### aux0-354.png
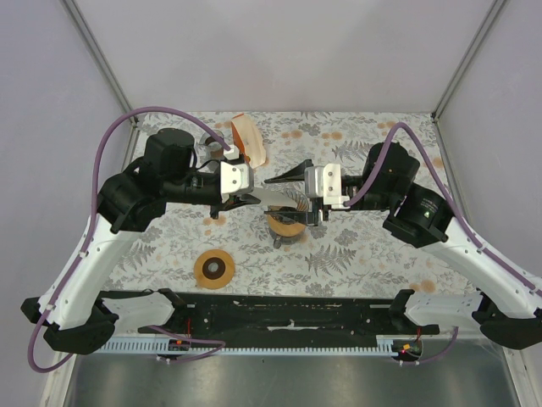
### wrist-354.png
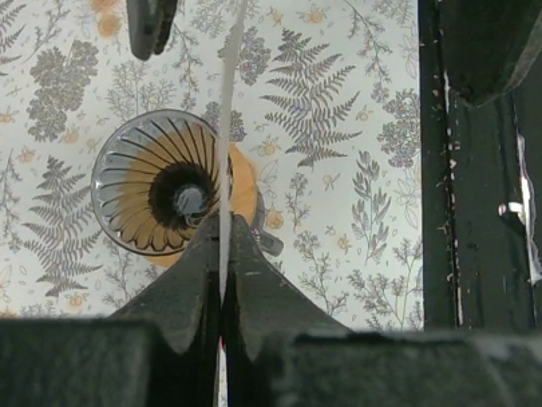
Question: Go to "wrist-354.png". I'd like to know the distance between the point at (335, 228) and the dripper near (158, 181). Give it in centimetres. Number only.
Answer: 17.9

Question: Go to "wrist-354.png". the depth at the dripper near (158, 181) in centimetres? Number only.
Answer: 43.7

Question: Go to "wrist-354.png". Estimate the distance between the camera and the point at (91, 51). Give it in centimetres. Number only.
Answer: 59.6

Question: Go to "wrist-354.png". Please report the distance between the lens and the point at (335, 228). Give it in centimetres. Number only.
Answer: 51.5

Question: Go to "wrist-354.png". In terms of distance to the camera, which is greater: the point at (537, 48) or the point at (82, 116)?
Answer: point at (82, 116)

